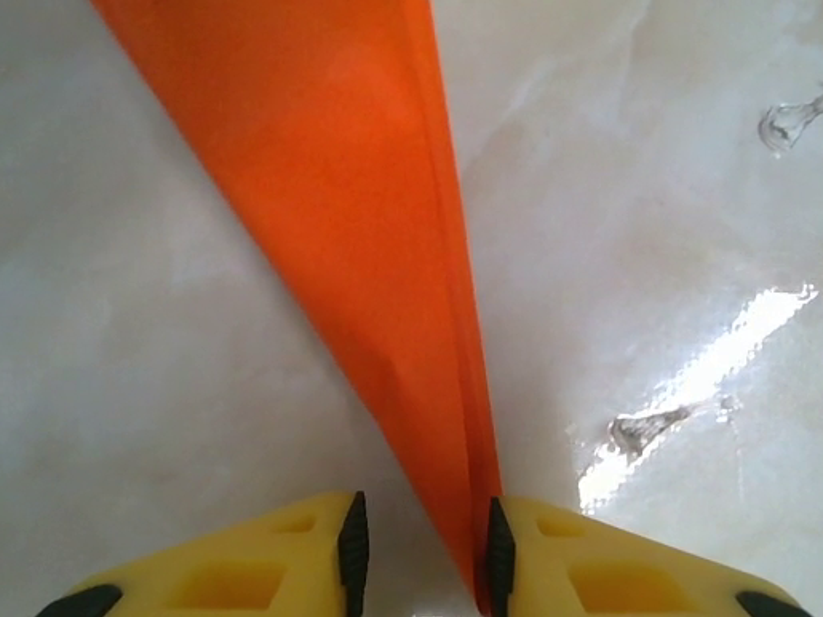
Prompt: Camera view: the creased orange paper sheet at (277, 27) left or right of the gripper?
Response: left

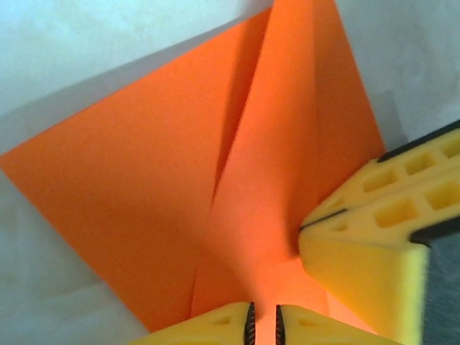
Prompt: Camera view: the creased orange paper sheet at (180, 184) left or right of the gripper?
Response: left

